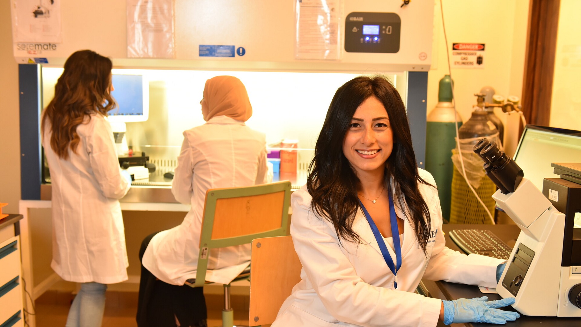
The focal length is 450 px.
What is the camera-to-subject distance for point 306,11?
2.19 metres

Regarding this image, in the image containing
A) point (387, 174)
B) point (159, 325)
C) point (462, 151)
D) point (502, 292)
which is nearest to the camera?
point (502, 292)

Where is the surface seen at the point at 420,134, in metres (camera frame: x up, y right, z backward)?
(0.14, 0.64, -2.25)

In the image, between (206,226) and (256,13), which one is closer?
(206,226)

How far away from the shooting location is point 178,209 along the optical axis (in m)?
2.33

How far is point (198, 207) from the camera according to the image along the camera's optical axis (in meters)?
1.97

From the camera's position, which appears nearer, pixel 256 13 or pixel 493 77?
pixel 256 13

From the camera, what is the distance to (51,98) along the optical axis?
2428mm

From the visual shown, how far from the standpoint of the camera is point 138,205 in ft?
7.58

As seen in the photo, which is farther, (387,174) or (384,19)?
(384,19)

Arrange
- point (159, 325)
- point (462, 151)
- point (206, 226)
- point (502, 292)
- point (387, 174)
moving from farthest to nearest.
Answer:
1. point (462, 151)
2. point (159, 325)
3. point (206, 226)
4. point (387, 174)
5. point (502, 292)

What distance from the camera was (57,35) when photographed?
7.35ft

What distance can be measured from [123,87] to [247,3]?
34.9 inches

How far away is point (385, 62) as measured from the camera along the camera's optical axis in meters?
2.21

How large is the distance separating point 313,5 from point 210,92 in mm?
647

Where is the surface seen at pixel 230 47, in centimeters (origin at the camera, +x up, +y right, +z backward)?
(57, -29, -222)

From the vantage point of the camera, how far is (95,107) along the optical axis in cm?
203

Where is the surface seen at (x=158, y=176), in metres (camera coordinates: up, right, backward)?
(-0.07, -0.75, -2.56)

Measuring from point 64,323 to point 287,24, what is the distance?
6.55ft

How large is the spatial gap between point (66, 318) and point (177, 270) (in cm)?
107

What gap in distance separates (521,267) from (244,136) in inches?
49.8

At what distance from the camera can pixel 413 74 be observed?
2236 mm

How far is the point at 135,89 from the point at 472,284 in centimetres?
206
